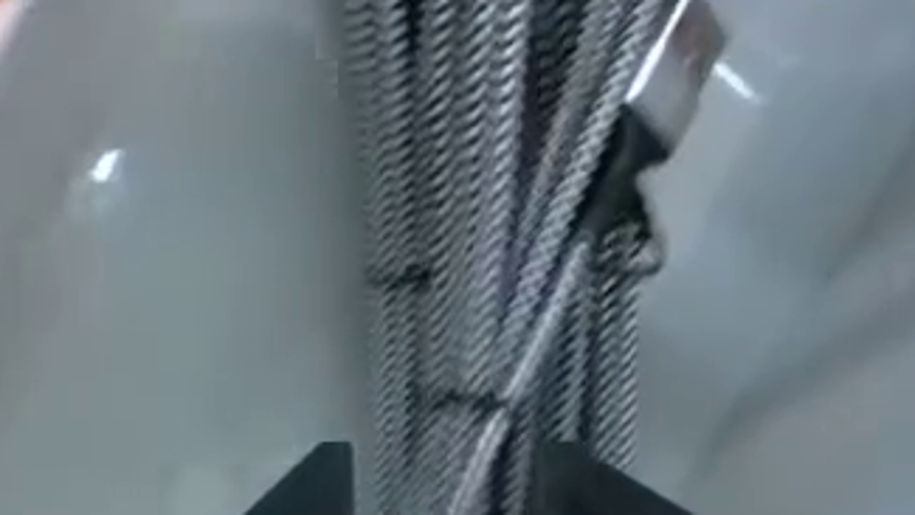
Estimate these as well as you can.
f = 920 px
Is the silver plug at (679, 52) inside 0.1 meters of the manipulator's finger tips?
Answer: Yes
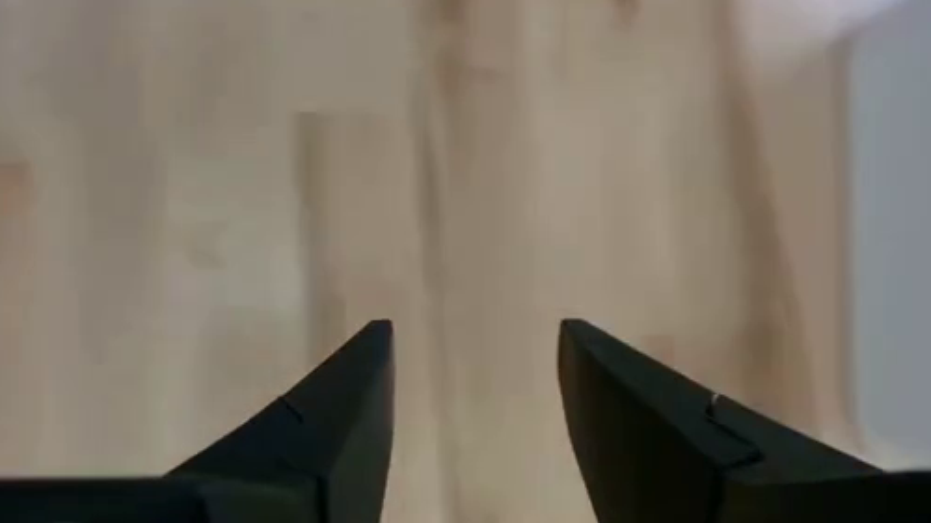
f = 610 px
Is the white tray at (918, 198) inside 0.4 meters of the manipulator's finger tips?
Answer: Yes
